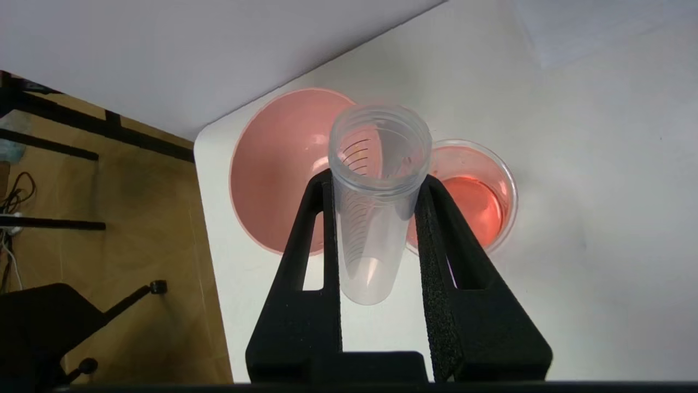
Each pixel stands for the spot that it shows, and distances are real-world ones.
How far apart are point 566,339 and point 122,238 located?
1.735 meters

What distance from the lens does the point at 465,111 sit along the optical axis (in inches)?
13.08

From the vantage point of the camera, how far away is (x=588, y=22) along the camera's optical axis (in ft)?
0.986

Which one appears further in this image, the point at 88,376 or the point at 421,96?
the point at 88,376

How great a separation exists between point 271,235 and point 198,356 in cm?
123.6

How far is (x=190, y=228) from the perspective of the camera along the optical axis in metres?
1.411

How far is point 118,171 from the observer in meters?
1.628

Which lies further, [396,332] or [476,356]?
[396,332]

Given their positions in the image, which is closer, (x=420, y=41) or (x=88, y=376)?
(x=420, y=41)

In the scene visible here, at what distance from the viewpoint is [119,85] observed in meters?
0.345

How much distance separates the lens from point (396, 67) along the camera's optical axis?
1.200ft

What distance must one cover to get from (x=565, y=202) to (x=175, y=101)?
0.403m

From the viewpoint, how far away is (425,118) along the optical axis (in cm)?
34.6

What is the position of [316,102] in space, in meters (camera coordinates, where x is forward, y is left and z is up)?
(0.325, 0.027, 0.085)

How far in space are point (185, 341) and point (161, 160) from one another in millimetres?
760

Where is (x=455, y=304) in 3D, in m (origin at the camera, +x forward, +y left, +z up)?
(0.074, -0.023, -0.023)

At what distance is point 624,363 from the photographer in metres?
0.261

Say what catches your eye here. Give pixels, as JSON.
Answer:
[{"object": "emptied clear test tube", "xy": [377, 202]}]
